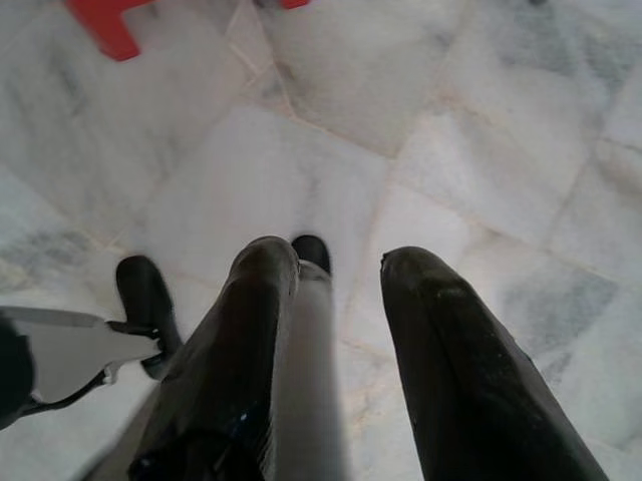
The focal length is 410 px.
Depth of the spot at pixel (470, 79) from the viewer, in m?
0.617

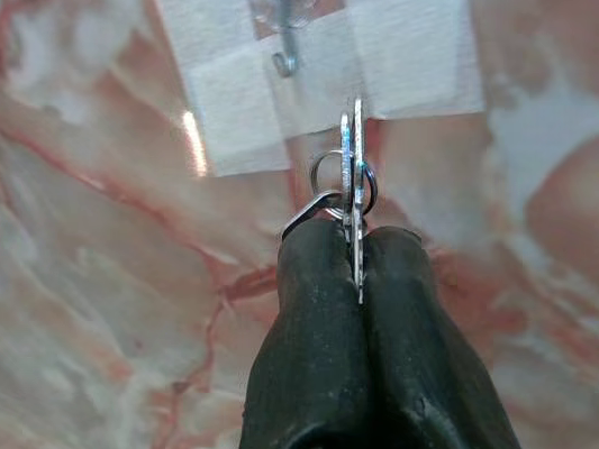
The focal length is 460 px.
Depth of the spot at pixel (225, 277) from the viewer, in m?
0.203

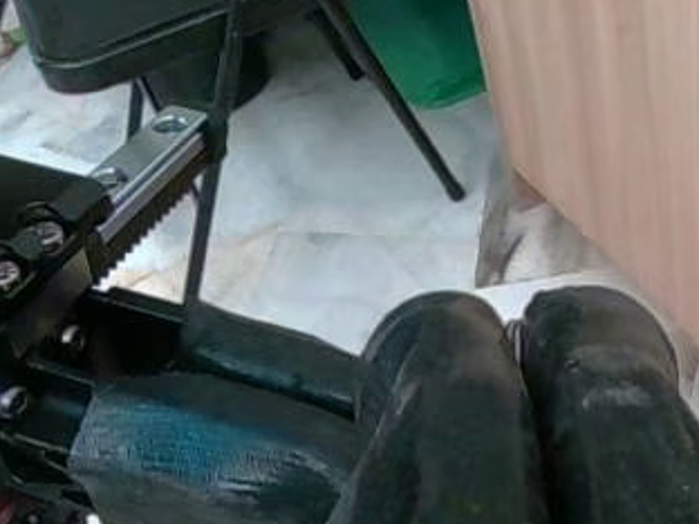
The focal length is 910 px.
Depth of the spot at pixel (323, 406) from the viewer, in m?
0.131

